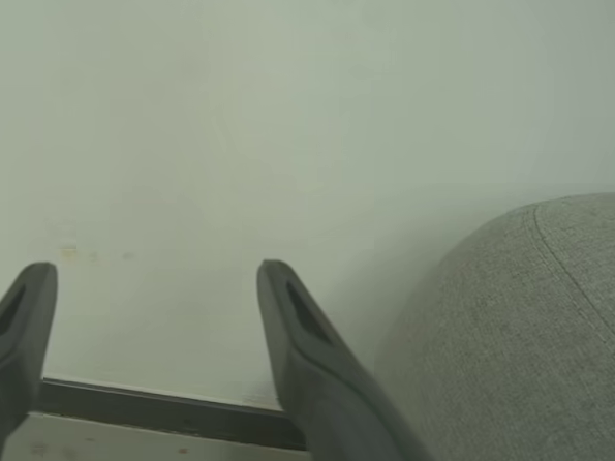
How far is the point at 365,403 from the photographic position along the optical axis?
0.081 m

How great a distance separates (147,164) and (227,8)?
0.117 meters

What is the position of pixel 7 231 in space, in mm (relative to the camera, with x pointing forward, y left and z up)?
(381, 241, 1)

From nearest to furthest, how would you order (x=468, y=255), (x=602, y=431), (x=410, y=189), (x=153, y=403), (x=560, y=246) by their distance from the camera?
1. (x=602, y=431)
2. (x=560, y=246)
3. (x=468, y=255)
4. (x=410, y=189)
5. (x=153, y=403)

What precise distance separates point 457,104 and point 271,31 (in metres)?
0.122

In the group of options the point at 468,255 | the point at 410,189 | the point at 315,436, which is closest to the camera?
the point at 315,436

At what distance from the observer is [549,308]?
0.808 feet

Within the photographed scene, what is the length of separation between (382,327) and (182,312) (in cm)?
16.5

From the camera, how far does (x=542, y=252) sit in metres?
0.277

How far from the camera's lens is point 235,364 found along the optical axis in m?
0.457

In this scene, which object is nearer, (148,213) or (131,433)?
(148,213)

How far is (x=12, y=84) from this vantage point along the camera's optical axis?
32.6 centimetres

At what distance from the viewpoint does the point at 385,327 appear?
43.7 centimetres

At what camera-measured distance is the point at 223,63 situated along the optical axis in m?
0.329

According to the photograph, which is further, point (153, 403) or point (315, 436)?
point (153, 403)

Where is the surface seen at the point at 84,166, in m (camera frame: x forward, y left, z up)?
(0.358, 0.161, 0.048)

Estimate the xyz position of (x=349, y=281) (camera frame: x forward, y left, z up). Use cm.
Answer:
(41.3, -3.3, -4.0)

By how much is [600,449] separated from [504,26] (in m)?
0.232

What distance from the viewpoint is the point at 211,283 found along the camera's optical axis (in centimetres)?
41.2

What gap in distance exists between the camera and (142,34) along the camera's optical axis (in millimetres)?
317

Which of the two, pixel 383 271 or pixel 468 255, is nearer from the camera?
pixel 468 255

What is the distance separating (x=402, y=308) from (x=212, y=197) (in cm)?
16.3

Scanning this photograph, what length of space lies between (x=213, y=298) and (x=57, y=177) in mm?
159
